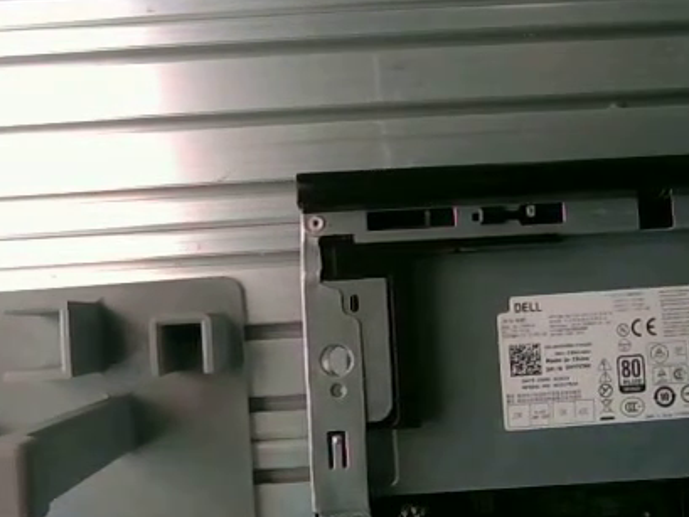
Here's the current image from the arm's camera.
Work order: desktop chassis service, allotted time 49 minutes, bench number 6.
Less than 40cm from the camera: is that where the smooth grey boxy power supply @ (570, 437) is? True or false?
True.
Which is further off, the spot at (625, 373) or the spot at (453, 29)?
The spot at (453, 29).
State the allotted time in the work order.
49 minutes
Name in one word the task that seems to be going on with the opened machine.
disassembly
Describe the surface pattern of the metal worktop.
parallel straight grooves
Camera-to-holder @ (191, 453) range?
36cm.
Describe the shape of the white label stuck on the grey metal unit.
roughly rectangular
